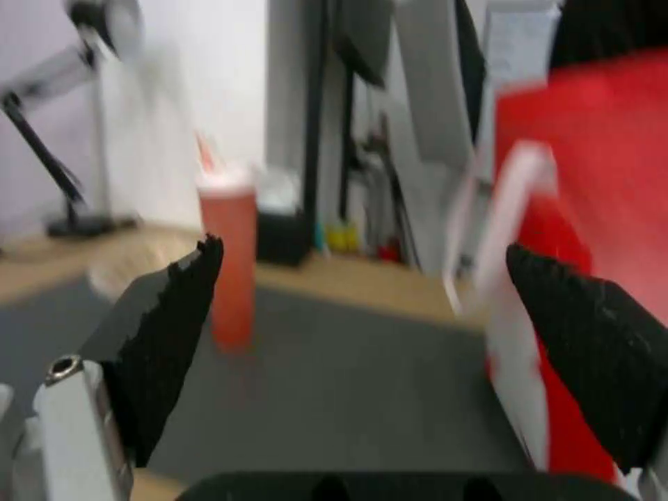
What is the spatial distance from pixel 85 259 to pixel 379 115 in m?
2.514

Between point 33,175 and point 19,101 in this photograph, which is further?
point 33,175

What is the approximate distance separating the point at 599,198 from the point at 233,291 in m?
0.412

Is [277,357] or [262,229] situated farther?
[262,229]

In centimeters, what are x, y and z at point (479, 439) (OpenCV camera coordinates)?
(16.5, 16.1, 38.3)

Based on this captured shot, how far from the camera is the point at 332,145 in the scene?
4.504 ft

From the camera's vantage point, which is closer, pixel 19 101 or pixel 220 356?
pixel 220 356

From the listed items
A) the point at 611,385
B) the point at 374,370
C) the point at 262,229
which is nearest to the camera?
the point at 611,385

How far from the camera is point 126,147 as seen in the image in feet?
3.324

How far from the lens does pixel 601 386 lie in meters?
0.083

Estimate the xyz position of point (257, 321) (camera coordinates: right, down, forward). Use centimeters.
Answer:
(-13.1, 8.9, 57.7)

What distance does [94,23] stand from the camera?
741 mm

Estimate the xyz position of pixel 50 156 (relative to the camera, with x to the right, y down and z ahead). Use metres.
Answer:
(-0.722, -0.181, 0.849)

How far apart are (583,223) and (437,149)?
1.836 m

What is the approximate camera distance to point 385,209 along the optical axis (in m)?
2.982

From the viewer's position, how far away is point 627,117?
0.695 ft

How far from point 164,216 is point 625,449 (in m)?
1.112

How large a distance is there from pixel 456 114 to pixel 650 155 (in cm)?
163.4

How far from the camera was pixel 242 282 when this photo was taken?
0.475m

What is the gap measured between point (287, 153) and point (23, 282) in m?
0.662

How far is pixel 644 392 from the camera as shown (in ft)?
0.236

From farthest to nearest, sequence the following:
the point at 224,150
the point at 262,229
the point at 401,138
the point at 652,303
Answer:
1. the point at 401,138
2. the point at 224,150
3. the point at 262,229
4. the point at 652,303

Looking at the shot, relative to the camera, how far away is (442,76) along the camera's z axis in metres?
1.681
